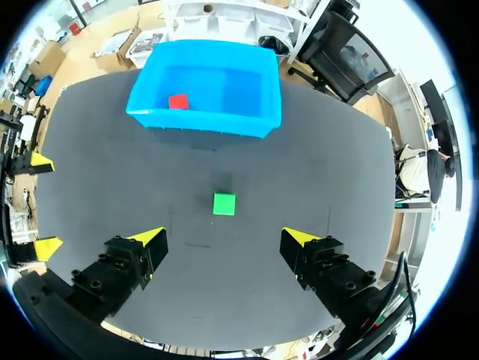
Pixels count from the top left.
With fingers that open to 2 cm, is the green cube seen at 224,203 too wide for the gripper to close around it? yep
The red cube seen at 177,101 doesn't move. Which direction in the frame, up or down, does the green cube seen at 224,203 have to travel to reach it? up
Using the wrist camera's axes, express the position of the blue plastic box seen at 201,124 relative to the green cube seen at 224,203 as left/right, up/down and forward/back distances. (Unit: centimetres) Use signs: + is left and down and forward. (+3.4, -11.6, +0.8)
